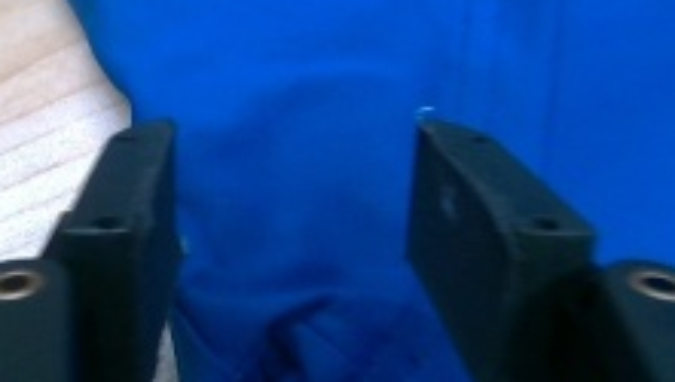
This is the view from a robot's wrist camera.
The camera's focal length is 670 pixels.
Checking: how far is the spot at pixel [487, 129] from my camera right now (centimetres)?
13.5 centimetres.
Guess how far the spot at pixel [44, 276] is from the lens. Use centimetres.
6.4 centimetres.
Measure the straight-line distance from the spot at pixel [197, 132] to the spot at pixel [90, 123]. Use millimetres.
30 millimetres.
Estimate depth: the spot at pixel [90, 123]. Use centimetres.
13.5 centimetres.
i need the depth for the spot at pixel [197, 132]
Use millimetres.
122 millimetres.
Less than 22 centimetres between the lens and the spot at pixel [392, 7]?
Yes.
